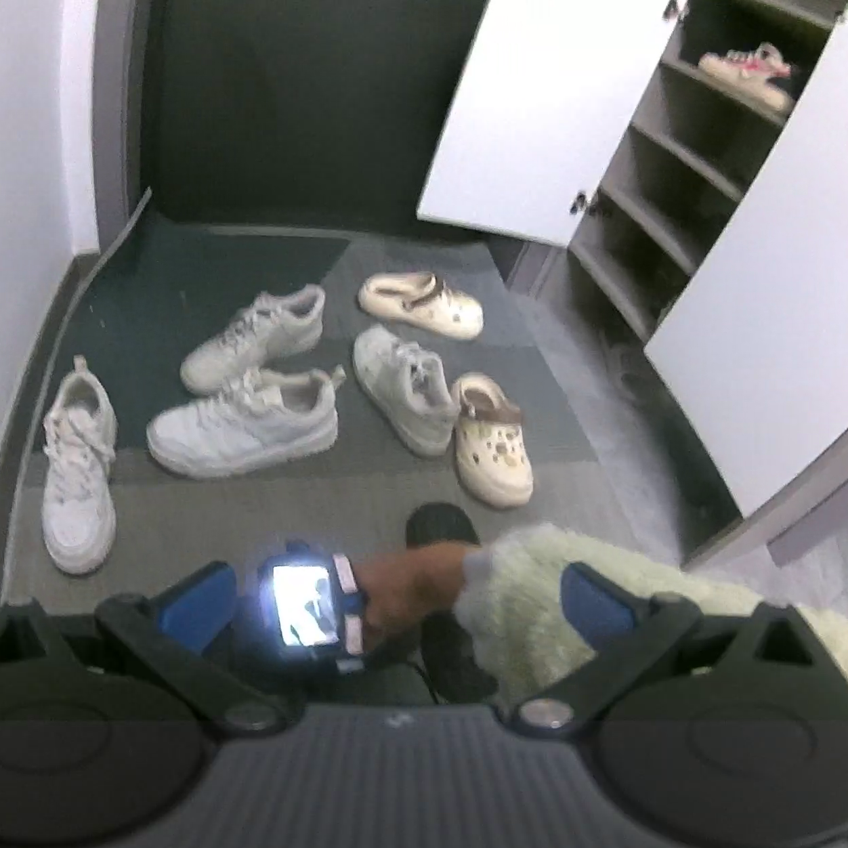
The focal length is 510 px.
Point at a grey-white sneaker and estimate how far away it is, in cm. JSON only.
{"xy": [401, 377], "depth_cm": 77.3}
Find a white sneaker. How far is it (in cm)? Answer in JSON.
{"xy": [81, 423], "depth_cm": 55.2}
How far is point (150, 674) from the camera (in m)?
0.069
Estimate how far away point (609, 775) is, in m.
0.046
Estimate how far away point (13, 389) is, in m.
0.589
